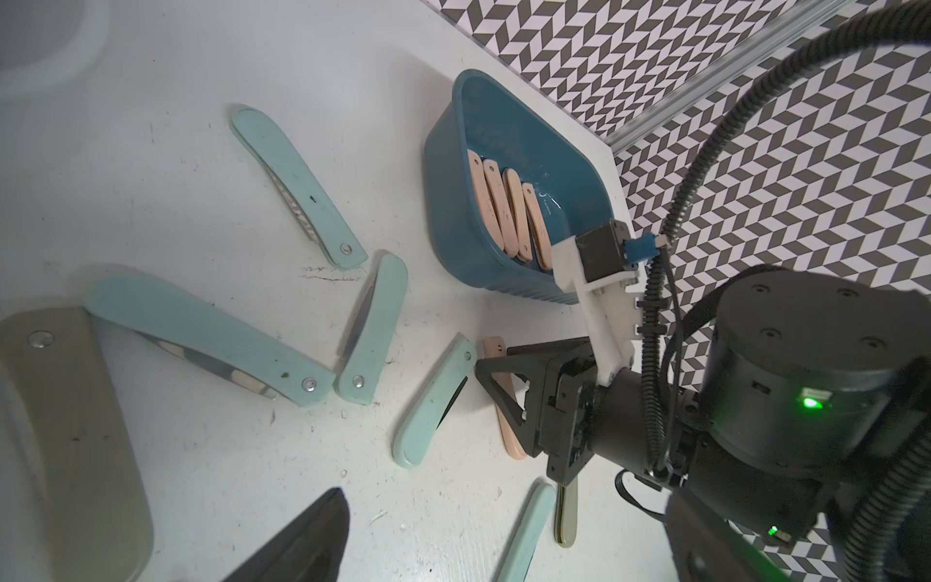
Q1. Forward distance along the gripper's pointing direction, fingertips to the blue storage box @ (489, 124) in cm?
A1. 28.9 cm

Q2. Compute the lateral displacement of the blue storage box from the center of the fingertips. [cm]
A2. 0.3 cm to the left

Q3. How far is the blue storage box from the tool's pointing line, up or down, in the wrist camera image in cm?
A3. 9.7 cm up

